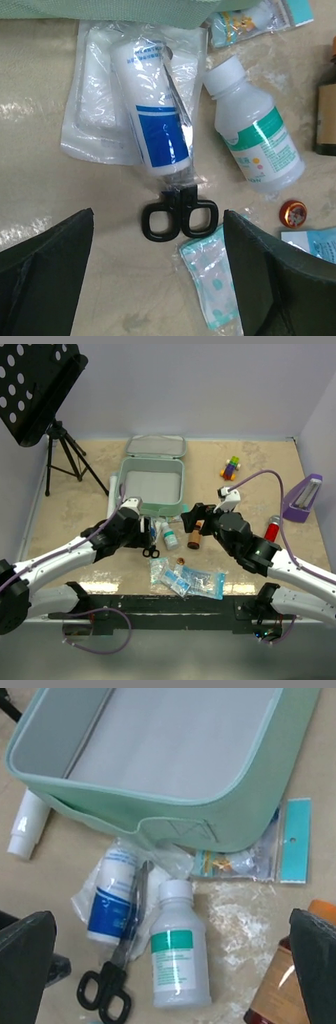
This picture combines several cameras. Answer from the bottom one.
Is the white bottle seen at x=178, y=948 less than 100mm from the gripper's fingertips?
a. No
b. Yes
a. No
